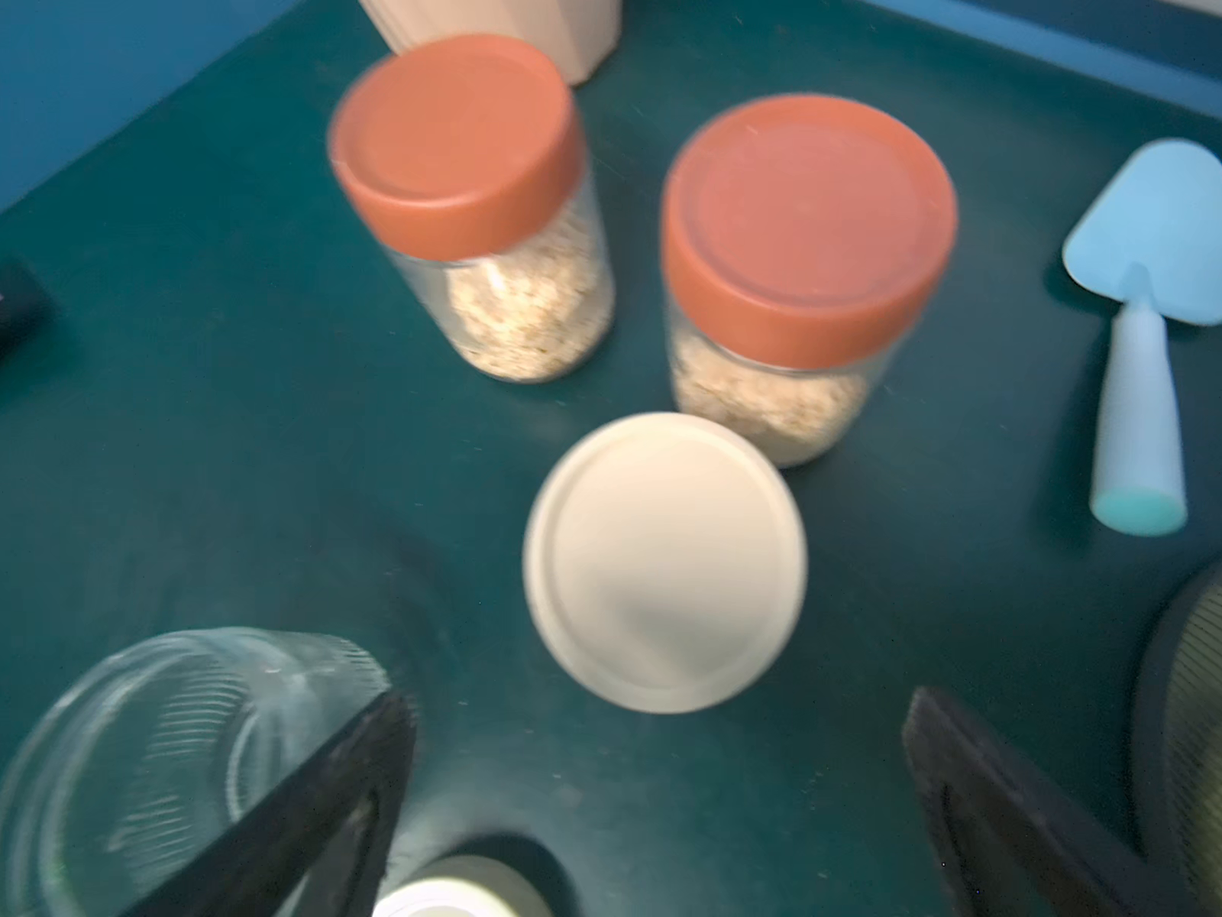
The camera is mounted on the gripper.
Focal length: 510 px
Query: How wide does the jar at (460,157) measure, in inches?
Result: roughly 3.0 inches
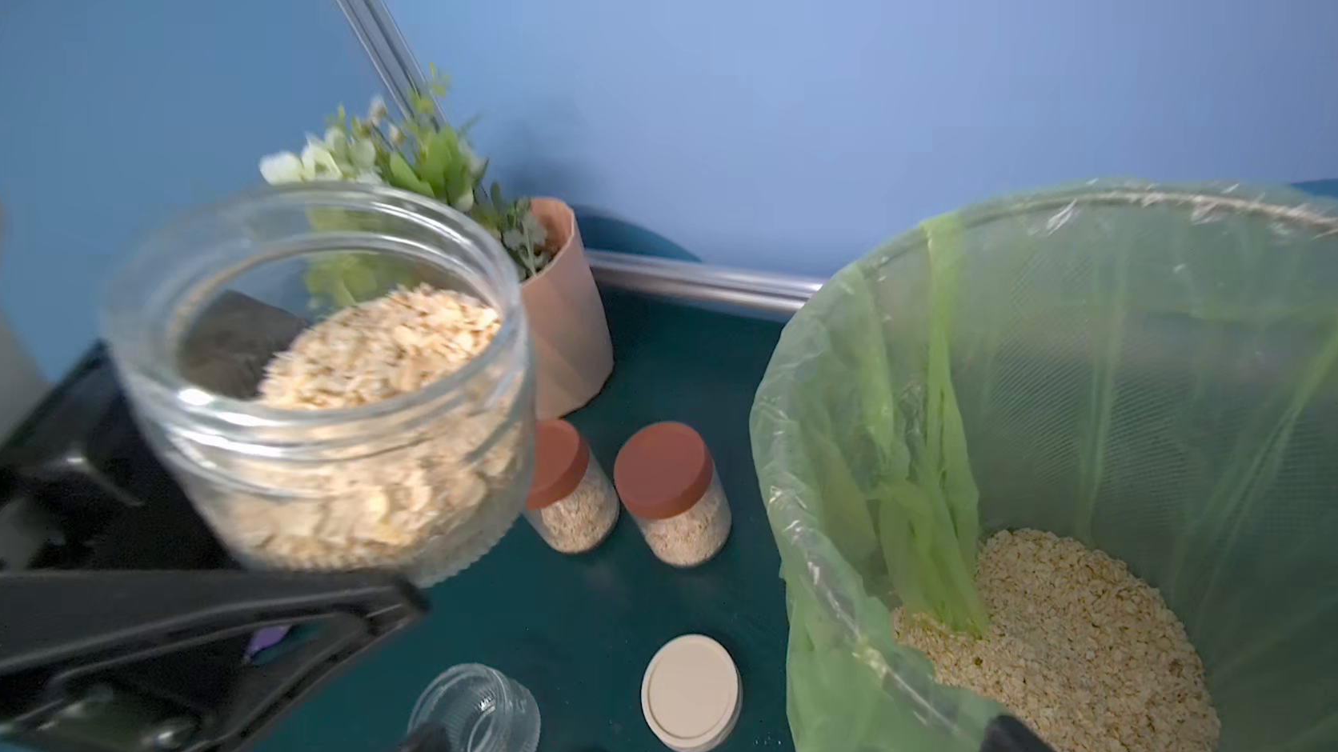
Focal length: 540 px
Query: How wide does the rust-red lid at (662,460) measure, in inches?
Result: roughly 3.2 inches
